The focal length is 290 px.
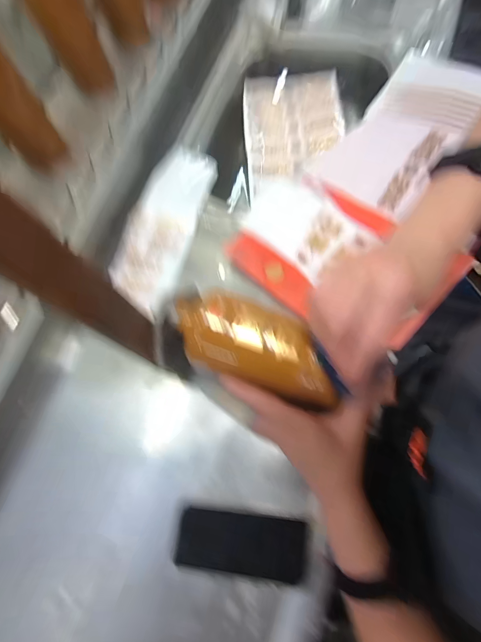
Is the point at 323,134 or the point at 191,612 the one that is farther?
the point at 323,134

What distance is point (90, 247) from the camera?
510mm

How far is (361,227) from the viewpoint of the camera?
42.9cm

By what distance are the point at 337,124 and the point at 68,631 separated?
0.869 m

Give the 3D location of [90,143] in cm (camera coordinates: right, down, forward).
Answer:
(-26.1, -29.9, 59.9)

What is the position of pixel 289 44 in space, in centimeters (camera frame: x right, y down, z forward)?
(10.3, -50.7, 64.1)

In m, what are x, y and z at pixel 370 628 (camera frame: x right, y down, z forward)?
(0.112, 0.265, 0.193)

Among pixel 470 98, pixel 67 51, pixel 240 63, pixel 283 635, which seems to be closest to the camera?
pixel 283 635

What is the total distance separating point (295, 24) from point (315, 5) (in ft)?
0.333

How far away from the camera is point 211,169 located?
1.777 feet

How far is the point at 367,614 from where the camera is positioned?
199mm

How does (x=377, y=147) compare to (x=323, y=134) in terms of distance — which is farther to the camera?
(x=323, y=134)

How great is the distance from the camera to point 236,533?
283 mm

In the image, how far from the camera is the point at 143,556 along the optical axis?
0.299 meters

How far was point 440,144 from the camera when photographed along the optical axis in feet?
1.535

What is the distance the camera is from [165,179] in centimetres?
53.5

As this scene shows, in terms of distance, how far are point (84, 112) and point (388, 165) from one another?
542 mm

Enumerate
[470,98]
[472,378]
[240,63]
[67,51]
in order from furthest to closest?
[240,63], [67,51], [470,98], [472,378]

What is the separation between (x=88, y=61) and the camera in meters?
0.591

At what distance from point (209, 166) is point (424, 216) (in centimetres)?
39.6

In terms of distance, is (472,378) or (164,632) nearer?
(472,378)

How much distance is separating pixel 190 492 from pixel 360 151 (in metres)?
0.598

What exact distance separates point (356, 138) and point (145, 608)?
0.734 metres
